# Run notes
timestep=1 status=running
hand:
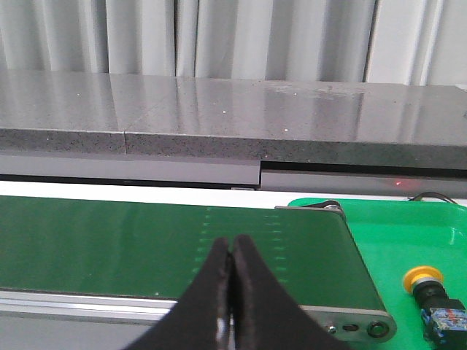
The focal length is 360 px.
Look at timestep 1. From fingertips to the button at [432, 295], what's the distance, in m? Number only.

0.311

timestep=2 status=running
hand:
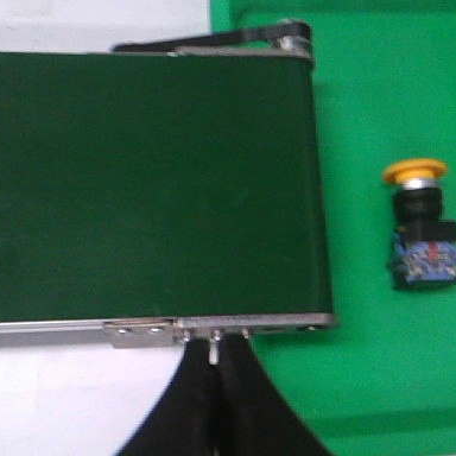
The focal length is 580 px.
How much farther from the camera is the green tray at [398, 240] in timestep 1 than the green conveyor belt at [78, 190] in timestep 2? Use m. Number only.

0.185

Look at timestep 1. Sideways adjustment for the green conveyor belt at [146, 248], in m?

left 0.083

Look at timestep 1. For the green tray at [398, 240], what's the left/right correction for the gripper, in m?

right 0.216

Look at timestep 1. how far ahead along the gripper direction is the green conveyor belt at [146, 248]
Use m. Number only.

0.189

